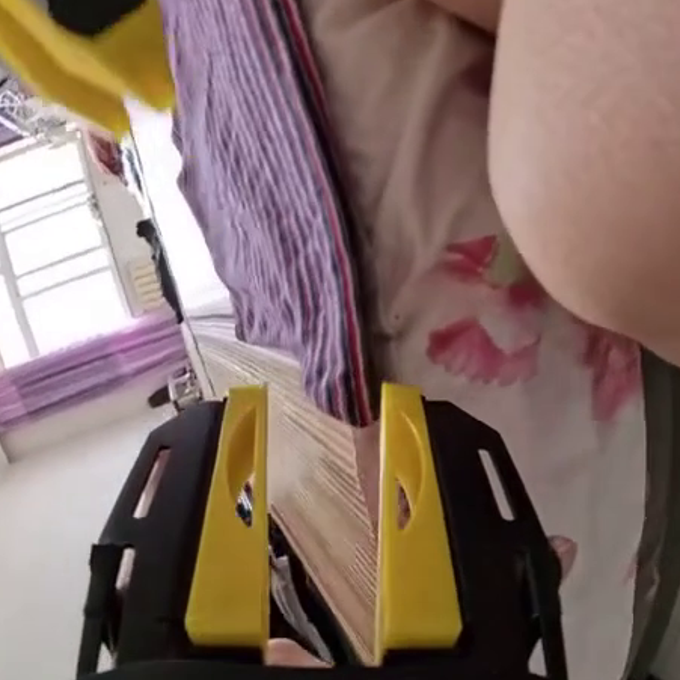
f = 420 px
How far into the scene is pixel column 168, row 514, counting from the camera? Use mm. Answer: 75mm
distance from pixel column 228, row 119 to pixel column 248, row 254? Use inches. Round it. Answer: 5in
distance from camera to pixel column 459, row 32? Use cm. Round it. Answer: 17cm
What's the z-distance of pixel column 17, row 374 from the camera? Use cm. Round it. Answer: 346cm
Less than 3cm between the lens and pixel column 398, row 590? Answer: no
